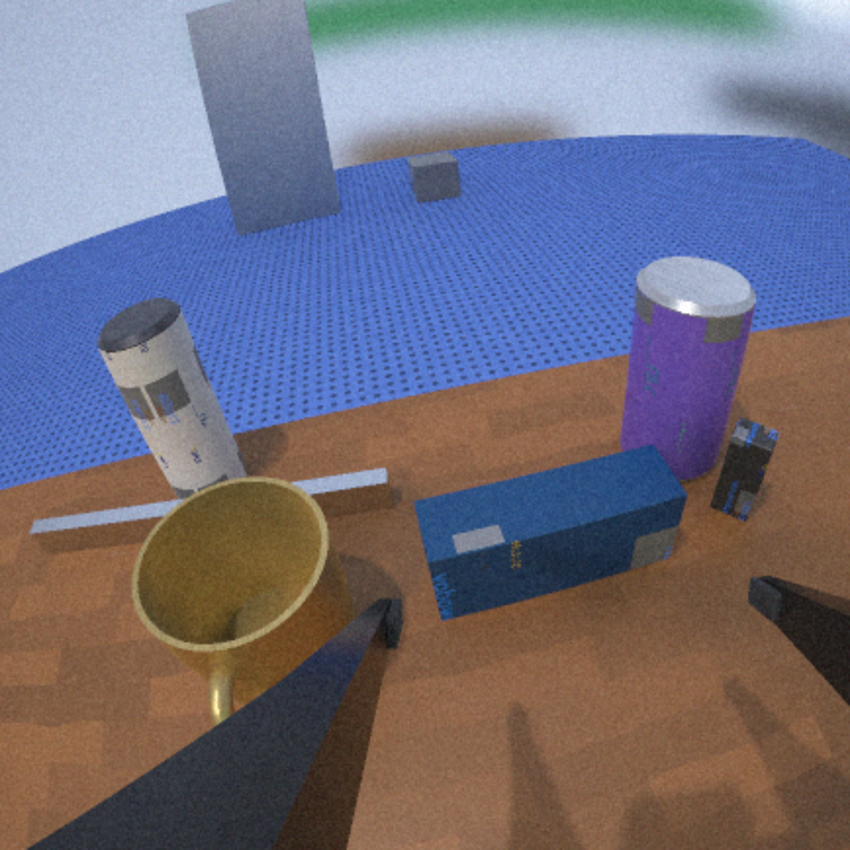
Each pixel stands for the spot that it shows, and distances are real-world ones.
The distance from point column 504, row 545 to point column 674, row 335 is 13.3 cm.
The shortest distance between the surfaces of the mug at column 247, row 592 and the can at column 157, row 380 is 7.6 cm.
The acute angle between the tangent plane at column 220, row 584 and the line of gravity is 6 deg.
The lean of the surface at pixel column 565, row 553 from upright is 0 deg.
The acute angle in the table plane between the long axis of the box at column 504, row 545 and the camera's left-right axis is 10 deg.
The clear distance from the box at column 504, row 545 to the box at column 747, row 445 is 4.1 cm.
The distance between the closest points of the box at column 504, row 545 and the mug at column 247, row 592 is 3.7 cm.
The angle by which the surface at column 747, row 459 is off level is 90 deg.
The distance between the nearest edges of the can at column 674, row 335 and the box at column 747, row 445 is 1.2 cm.
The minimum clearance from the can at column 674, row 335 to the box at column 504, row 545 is 2.5 cm.
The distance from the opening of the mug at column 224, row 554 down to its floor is 7.5 cm.
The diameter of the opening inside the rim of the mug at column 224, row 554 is 8.4 cm.
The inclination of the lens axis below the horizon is 40 deg.
